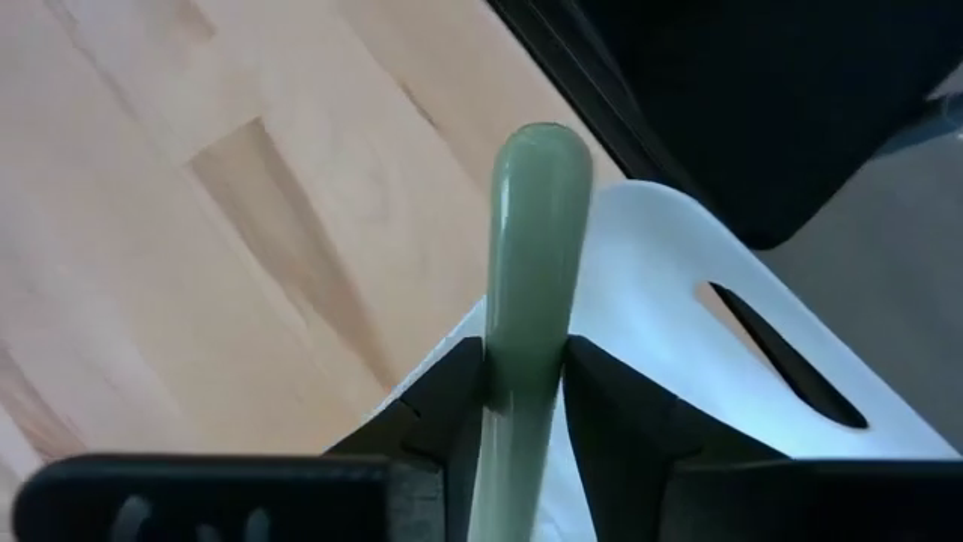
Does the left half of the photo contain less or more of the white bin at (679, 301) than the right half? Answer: less
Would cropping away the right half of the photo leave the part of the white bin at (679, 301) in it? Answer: no
